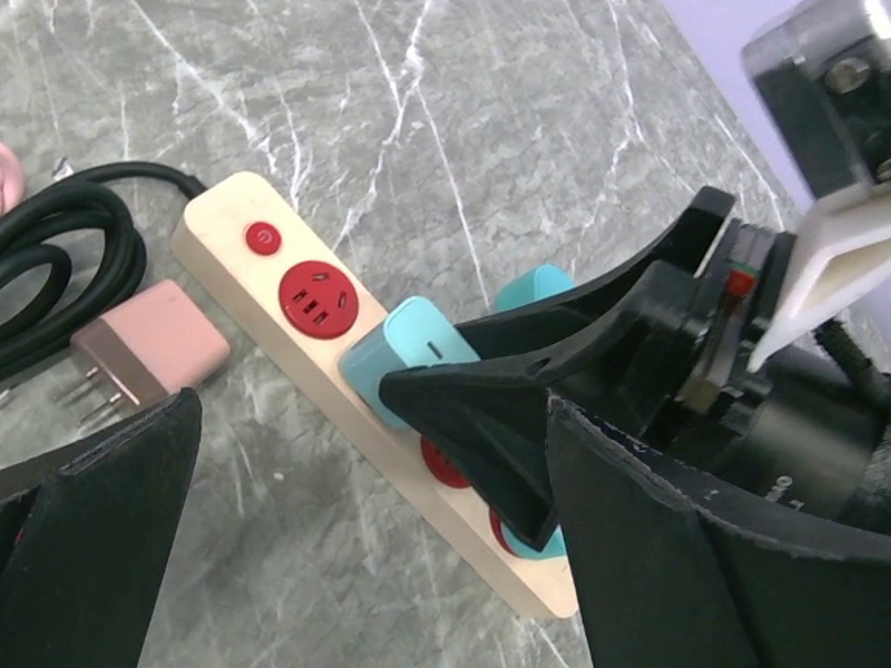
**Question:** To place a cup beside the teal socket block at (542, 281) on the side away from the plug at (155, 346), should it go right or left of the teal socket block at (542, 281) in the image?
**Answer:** right

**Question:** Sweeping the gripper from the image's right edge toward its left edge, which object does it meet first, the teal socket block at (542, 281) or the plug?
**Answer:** the teal socket block

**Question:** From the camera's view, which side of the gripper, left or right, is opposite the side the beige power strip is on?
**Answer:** right

